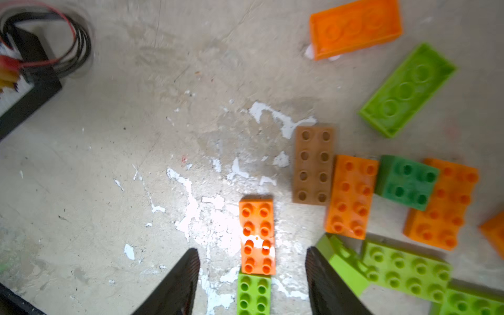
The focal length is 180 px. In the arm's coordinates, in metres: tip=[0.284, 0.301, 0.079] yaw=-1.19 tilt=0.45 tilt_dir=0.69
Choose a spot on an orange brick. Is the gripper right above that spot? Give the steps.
Orange brick: pixel (256, 235)
Going straight down, the gripper lands at: (262, 214)
Gap right in the picture ≈ -0.005 m
Gap up in the picture ≈ -0.021 m
Picture right, in the arm's axes = (cos(yaw), sin(yaw)) = (cos(-1.19), sin(-1.19)) = (0.372, -0.928)
Picture up, in the arm's axes = (-sin(yaw), cos(yaw)) = (0.928, 0.372)
Move = gap right · picture right + gap up · picture up = -0.005 · (0.372, -0.928) + (-0.021) · (0.928, 0.372) = (-0.021, -0.003) m
New position = tip + move = (0.284, 0.301) + (-0.021, -0.003) = (0.263, 0.298) m
Distance to move = √((-0.021)² + (-0.003)²) = 0.021 m
Lined up (within 0.02 m)? 0.021 ≥ 0.02, so no
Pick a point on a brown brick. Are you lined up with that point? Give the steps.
Brown brick: pixel (313, 165)
Going straight down, the gripper lands at: (262, 214)
Gap right in the picture ≈ 0.042 m
Gap up in the picture ≈ 0.041 m
Picture right, in the arm's axes = (cos(yaw), sin(yaw)) = (cos(-1.19), sin(-1.19)) = (0.372, -0.928)
Picture up, in the arm's axes = (-sin(yaw), cos(yaw)) = (0.928, 0.372)
Move = gap right · picture right + gap up · picture up = 0.042 · (0.372, -0.928) + 0.041 · (0.928, 0.372) = (0.054, -0.024) m
New position = tip + move = (0.284, 0.301) + (0.054, -0.024) = (0.338, 0.277) m
Distance to move = √(0.054² + (-0.024)²) = 0.059 m
Lined up (within 0.02 m)? 0.059 ≥ 0.02, so no
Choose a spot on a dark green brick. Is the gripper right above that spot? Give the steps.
Dark green brick: pixel (408, 180)
Going straight down, the gripper lands at: (262, 214)
Gap right in the picture ≈ 0.110 m
Gap up in the picture ≈ 0.033 m
Picture right, in the arm's axes = (cos(yaw), sin(yaw)) = (cos(-1.19), sin(-1.19)) = (0.372, -0.928)
Picture up, in the arm's axes = (-sin(yaw), cos(yaw)) = (0.928, 0.372)
Move = gap right · picture right + gap up · picture up = 0.110 · (0.372, -0.928) + 0.033 · (0.928, 0.372) = (0.072, -0.090) m
New position = tip + move = (0.284, 0.301) + (0.072, -0.090) = (0.356, 0.211) m
Distance to move = √(0.072² + (-0.090)²) = 0.115 m
Lined up (within 0.02 m)? 0.115 ≥ 0.02, so no
